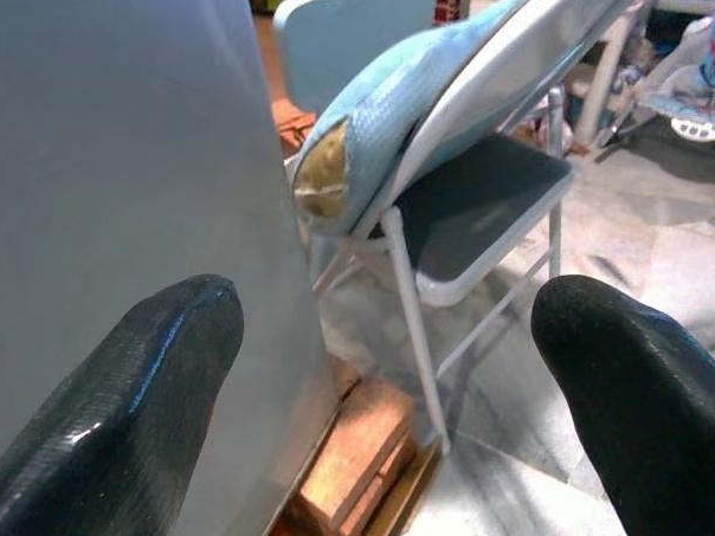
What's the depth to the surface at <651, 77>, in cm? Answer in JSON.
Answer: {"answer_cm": 128.8}
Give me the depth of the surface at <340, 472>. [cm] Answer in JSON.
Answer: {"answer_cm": 65.4}
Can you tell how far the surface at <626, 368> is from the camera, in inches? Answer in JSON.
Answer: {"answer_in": 2.9}
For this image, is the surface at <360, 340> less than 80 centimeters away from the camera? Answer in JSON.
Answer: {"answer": false}
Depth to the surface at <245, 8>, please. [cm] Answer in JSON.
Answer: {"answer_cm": 30.9}
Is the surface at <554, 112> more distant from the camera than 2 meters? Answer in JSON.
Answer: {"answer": false}
